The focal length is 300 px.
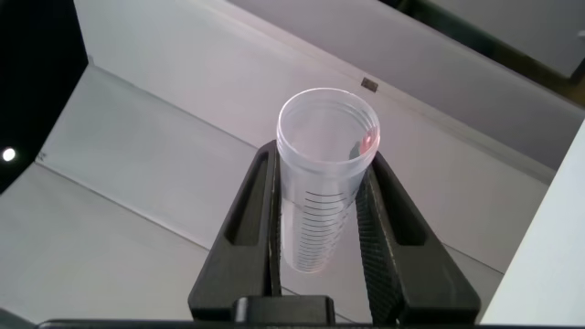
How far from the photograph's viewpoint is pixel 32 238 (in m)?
0.980

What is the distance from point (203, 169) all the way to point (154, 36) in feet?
1.490

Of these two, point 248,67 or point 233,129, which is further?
point 233,129

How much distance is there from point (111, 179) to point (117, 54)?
17.17 inches

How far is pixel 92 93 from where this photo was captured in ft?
3.516

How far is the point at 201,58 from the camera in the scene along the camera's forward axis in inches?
34.73

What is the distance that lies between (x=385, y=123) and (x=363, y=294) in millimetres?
623

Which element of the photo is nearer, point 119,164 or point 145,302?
point 145,302

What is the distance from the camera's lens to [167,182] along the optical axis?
3.474 feet

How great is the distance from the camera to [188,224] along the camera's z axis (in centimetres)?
105.2

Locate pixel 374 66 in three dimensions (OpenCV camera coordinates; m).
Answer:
(0.291, -0.324, 0.983)

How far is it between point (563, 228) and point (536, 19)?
134.5 centimetres

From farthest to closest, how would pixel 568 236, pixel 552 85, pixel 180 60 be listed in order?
pixel 552 85, pixel 180 60, pixel 568 236

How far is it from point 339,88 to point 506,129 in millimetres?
623

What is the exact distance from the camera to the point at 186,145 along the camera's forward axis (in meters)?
1.067

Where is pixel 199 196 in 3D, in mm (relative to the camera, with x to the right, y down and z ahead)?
(-313, 117, 1059)

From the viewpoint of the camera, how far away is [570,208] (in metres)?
0.298

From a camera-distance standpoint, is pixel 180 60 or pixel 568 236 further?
pixel 180 60

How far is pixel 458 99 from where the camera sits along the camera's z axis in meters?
0.968

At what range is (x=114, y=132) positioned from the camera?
1066mm

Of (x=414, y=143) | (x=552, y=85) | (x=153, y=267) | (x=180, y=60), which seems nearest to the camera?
(x=414, y=143)

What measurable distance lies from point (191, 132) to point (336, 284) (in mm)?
755

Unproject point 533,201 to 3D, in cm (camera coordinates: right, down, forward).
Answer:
(69.9, 10.8, 83.0)
